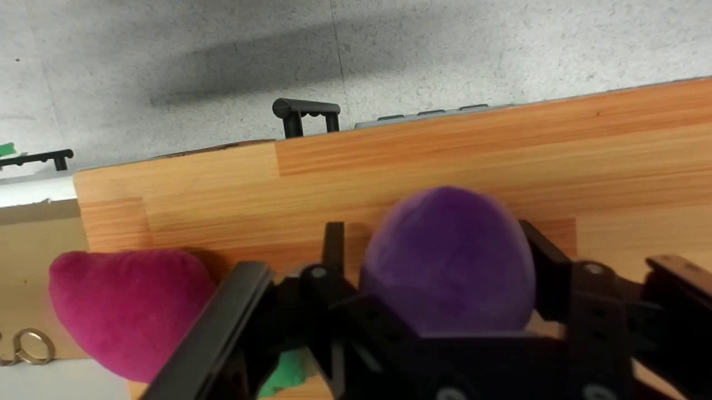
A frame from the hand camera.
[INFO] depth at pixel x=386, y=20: 71 cm
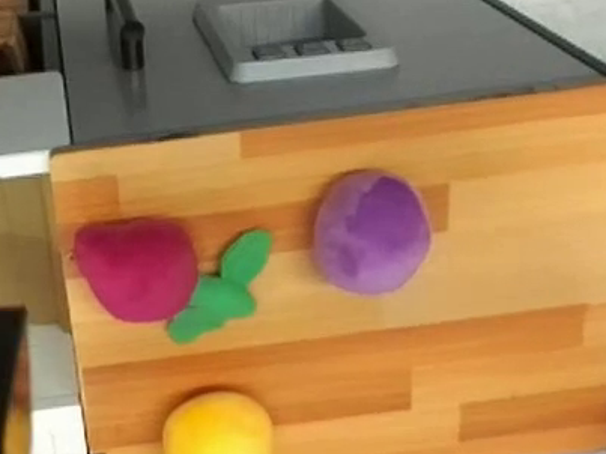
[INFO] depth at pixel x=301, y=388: 69 cm
